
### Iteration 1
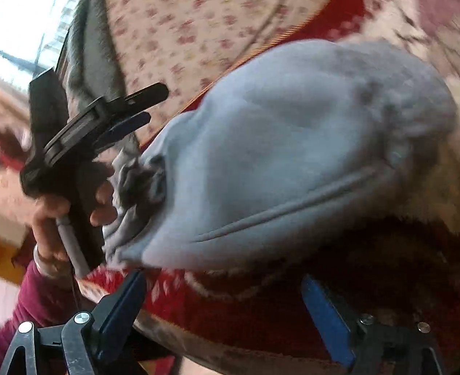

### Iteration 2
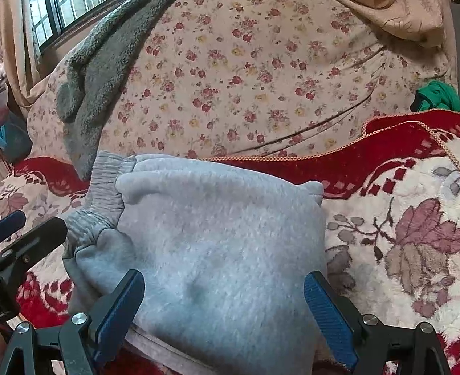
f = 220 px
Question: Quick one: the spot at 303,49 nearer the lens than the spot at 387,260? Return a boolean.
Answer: false

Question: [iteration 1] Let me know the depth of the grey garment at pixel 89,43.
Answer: 51.5 centimeters

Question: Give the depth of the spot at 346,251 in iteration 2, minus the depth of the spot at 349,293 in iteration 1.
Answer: 14.8 centimeters

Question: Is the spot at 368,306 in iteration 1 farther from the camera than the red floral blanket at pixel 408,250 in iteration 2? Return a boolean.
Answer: false

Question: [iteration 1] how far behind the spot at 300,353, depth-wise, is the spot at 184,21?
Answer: 31.6 centimeters

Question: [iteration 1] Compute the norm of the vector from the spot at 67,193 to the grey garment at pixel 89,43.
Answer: 67.1 centimeters

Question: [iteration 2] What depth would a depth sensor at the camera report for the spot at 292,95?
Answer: 49.4 centimeters

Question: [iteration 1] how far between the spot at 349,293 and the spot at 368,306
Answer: 1.7 centimeters

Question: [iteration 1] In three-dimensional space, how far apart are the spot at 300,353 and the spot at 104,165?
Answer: 23.8 centimeters

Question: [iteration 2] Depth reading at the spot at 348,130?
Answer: 46.2 centimeters

